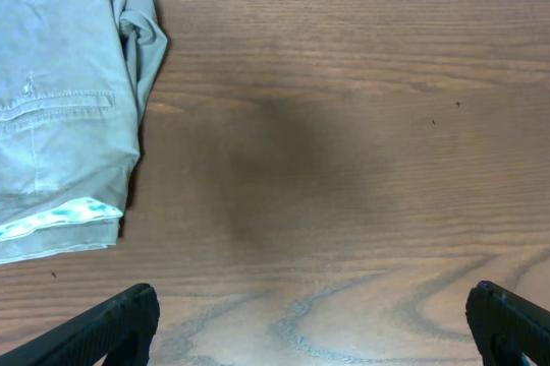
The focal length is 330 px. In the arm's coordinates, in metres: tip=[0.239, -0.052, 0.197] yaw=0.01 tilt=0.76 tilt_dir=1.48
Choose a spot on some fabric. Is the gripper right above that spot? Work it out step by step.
Fabric: pixel (74, 51)
Going straight down, the gripper lands at: (288, 290)
Error right in the image ≈ -0.200 m
Error up in the image ≈ 0.201 m
Image right, in the arm's axes = (cos(yaw), sin(yaw)) = (cos(0.01), sin(0.01)) = (1.000, 0.010)
Image up, in the arm's axes = (-sin(yaw), cos(yaw)) = (-0.010, 1.000)
Move = error right × image right + error up × image up = -0.200 × (1.000, 0.010) + 0.201 × (-0.010, 1.000) = (-0.202, 0.199) m
New position = tip + move = (0.239, -0.052) + (-0.202, 0.199) = (0.037, 0.147) m
Length of the move = √((-0.202)² + 0.199²) = 0.284 m
Lined up (within 0.02 m)? 0.284 ≥ 0.02, so no
